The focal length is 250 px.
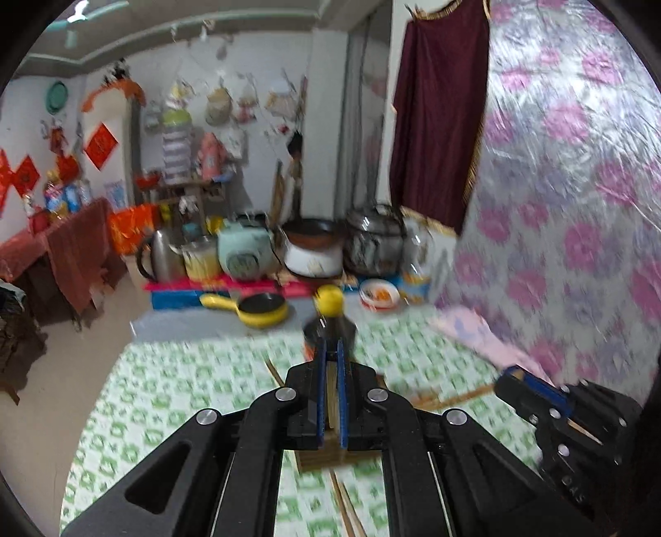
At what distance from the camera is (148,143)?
1.64m

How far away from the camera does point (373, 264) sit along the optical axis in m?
0.97

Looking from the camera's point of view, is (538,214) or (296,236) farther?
(296,236)

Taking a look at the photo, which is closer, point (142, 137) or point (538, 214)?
point (538, 214)

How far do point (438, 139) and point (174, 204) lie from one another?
6.214 feet

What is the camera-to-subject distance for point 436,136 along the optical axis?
0.76 meters

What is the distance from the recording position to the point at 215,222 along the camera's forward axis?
1874 mm

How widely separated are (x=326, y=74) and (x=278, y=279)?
74.39 inches

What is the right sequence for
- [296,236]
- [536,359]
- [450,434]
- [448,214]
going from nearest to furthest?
[450,434] < [536,359] < [448,214] < [296,236]

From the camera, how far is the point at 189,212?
1.70 m

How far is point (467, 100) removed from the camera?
0.51 meters

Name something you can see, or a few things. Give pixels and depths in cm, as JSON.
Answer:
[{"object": "yellow frying pan", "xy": [256, 308], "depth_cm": 71.0}]

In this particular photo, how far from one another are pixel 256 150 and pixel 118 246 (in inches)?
57.25

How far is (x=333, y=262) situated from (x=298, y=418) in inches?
34.56

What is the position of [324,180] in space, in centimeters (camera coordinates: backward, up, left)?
(-214.5, 90.4, 6.5)

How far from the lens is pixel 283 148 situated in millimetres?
2071

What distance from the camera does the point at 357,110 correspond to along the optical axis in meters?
1.84

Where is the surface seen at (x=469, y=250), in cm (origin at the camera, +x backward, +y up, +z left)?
(-67.4, 9.2, -40.8)
